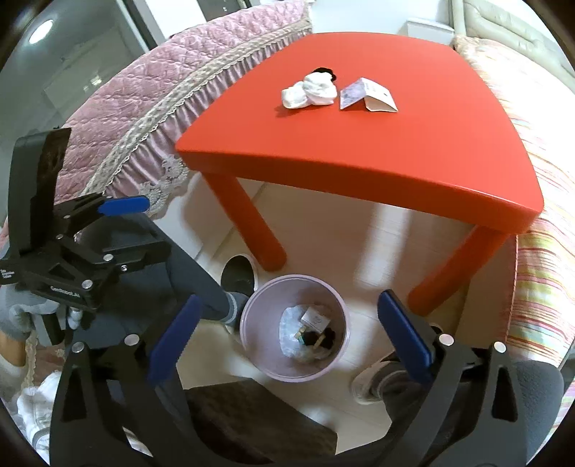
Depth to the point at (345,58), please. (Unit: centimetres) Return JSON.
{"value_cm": 35.0}
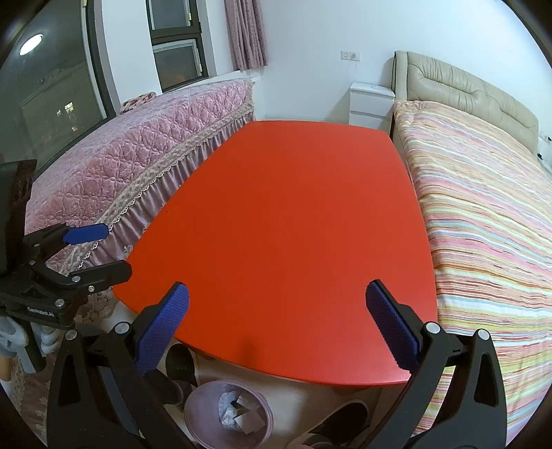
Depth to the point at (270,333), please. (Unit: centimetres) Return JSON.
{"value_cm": 23.5}
